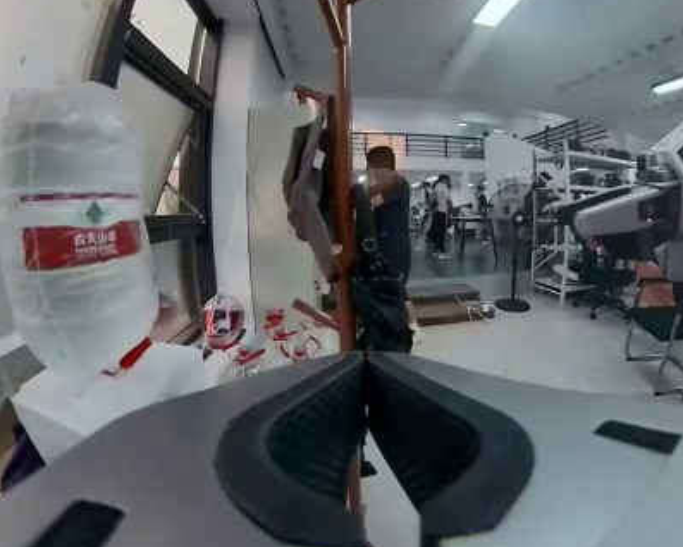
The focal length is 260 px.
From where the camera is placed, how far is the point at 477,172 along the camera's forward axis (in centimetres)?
348.3

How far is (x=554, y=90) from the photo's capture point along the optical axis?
2.298 m

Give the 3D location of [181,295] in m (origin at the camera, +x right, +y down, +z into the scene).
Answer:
(-1.065, 0.170, 1.634)

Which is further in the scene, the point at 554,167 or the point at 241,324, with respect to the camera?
the point at 554,167

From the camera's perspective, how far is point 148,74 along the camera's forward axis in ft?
2.856

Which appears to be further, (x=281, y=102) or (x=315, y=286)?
(x=281, y=102)

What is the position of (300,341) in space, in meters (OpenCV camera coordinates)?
(-0.206, 0.341, 1.306)

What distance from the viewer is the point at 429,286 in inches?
122.04

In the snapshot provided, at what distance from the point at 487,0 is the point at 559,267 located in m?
2.978

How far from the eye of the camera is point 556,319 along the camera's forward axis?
218.8cm

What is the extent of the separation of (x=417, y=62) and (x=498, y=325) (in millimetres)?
2970

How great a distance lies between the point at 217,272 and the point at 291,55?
2.356m

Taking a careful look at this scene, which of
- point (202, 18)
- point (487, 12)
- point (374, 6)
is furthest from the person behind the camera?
point (374, 6)

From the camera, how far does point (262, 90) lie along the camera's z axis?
168.2cm

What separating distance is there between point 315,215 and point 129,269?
0.312 m

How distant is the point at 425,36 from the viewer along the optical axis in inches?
69.61

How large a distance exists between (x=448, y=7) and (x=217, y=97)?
1967 mm

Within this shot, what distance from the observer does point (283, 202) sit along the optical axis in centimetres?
157.3

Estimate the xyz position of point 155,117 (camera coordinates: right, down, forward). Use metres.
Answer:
(-1.019, -0.780, 1.081)

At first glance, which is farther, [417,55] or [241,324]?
[417,55]

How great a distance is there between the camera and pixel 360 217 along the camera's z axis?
1.292ft

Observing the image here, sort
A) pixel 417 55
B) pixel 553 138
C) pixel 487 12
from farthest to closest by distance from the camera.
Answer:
pixel 553 138 > pixel 417 55 > pixel 487 12

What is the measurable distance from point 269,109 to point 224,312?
1278mm
